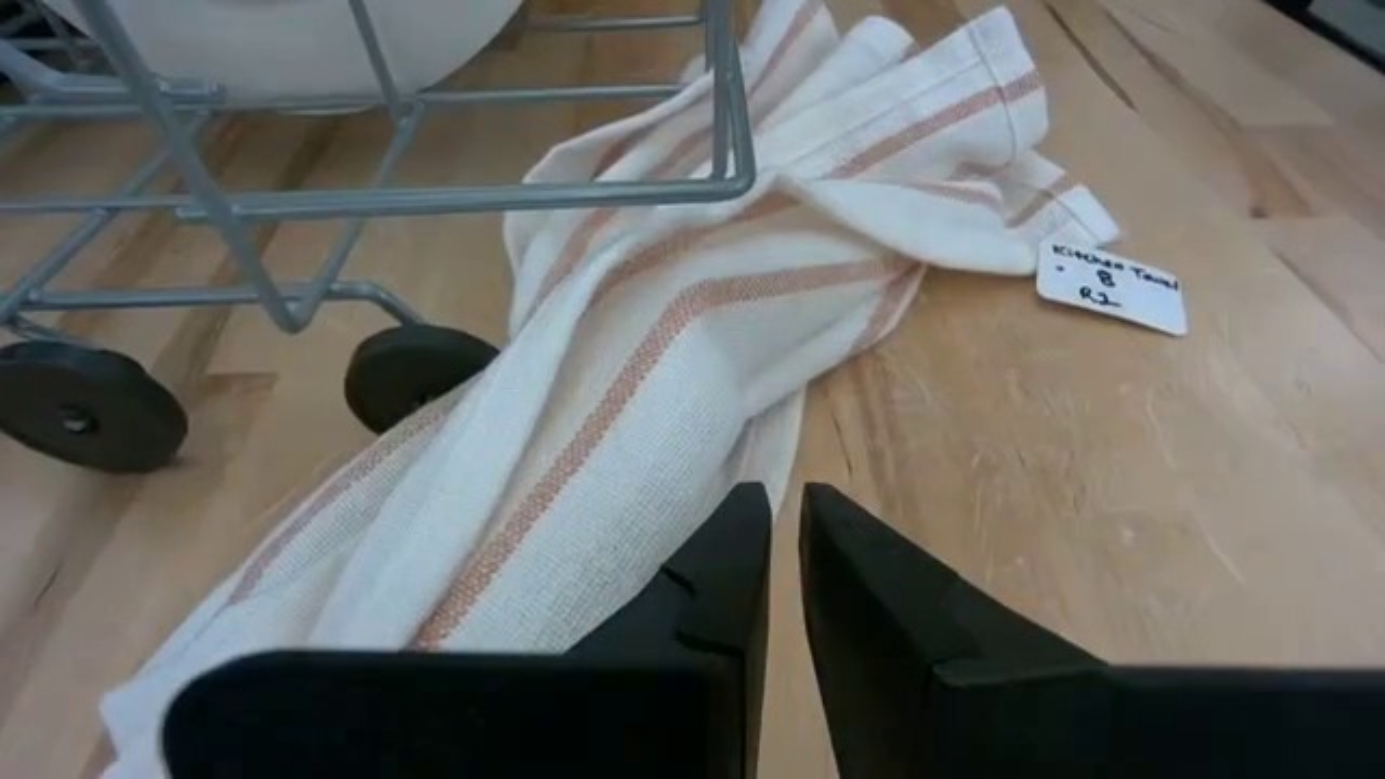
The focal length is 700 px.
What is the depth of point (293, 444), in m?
0.206
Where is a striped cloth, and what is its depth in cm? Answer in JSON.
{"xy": [503, 520], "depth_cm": 14.4}
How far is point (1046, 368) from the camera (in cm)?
22.3
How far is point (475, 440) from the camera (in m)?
0.149
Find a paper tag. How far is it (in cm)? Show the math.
Location: (1093, 280)
Opposite edges: (1039, 265), (1183, 305)
Span in the image = sqrt((1183 - 1039)^2 + (305 - 265)^2) = 149 px
True span ≈ 5.0 cm
Depth = focal length * true span / span in the image = 700 * 5.0 / 149 = 23.5 cm
